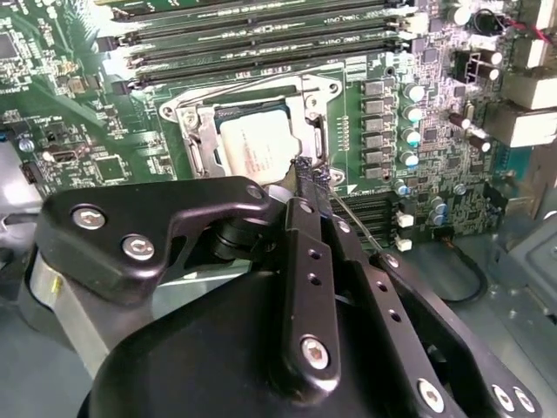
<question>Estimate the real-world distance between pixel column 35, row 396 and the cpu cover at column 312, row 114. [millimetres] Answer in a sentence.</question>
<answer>The direct distance between pixel column 35, row 396 and the cpu cover at column 312, row 114 works out to 221 millimeters.</answer>
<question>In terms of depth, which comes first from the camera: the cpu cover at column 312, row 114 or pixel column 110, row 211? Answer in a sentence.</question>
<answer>Of the cpu cover at column 312, row 114 and pixel column 110, row 211, the one in front from the camera's view is pixel column 110, row 211.</answer>
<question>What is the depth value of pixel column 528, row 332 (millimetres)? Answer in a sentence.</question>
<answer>Looking through the camera, pixel column 528, row 332 is about 179 millimeters away.</answer>
